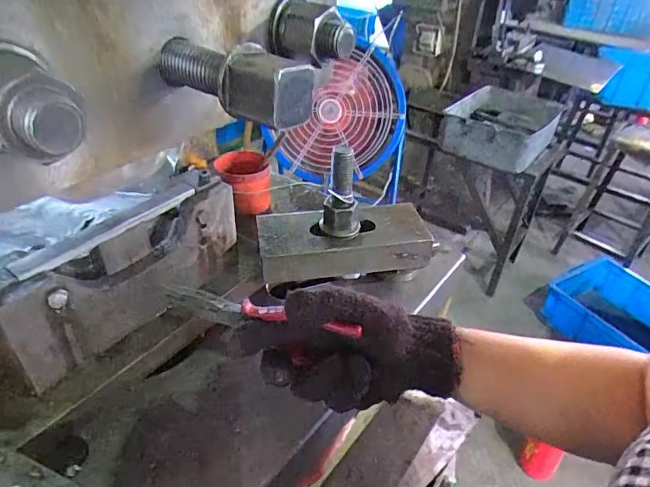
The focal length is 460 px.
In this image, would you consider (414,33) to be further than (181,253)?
Yes

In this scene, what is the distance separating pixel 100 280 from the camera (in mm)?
417

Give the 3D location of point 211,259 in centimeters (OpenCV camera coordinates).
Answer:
(-12.6, 1.8, 51.8)

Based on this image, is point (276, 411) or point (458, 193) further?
point (458, 193)

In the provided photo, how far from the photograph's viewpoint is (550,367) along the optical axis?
377 mm

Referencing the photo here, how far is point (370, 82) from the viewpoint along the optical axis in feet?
7.17

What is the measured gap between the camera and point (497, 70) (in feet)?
7.64

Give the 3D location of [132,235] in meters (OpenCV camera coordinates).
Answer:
(-0.184, -0.008, 0.445)

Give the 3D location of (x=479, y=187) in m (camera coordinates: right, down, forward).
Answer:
(0.801, -0.290, 2.402)

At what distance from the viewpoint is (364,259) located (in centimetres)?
53.7

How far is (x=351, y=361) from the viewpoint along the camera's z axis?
14.42 inches

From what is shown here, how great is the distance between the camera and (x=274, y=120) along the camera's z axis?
216 millimetres

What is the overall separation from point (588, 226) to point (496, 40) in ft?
3.62

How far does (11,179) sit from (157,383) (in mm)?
291

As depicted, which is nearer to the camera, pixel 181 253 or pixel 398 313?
pixel 398 313

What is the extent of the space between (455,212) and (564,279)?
2.162ft

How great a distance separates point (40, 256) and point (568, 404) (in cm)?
44.8

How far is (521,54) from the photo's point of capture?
2.28 metres

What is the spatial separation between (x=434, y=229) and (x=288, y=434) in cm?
193.4

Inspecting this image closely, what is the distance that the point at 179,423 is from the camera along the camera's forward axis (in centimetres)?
41.9

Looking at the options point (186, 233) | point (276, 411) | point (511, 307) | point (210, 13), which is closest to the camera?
point (210, 13)

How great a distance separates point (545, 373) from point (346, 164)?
0.907 ft

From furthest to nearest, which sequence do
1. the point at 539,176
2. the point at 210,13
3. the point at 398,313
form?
the point at 539,176 > the point at 398,313 > the point at 210,13
